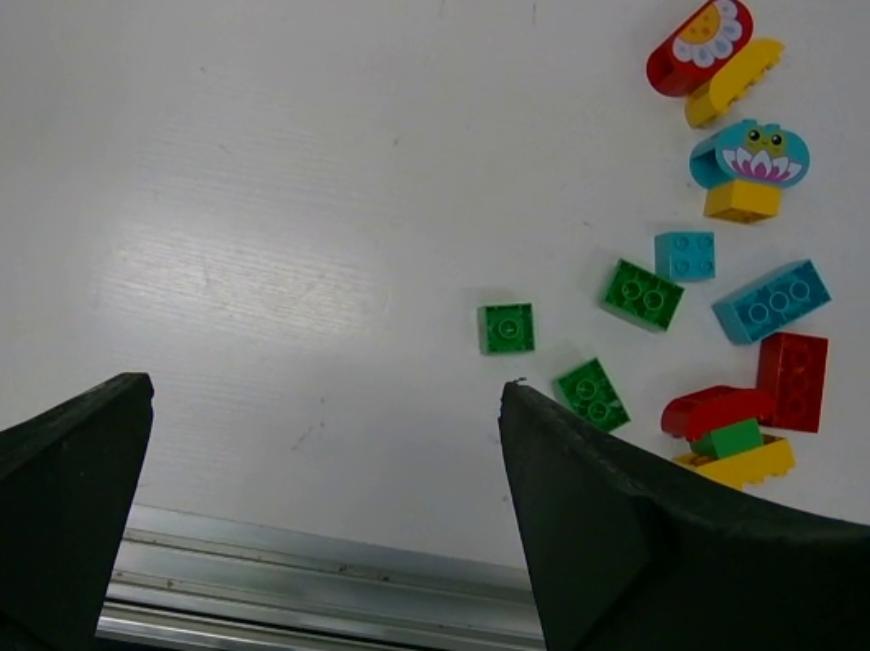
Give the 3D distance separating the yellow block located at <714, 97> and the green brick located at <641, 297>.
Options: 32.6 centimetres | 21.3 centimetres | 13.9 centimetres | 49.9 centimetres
13.9 centimetres
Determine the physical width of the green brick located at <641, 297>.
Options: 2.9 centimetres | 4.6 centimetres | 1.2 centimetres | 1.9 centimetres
4.6 centimetres
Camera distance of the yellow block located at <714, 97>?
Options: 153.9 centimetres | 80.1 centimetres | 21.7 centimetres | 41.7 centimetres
41.7 centimetres
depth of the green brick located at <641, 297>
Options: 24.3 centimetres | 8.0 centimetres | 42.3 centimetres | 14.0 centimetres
42.3 centimetres
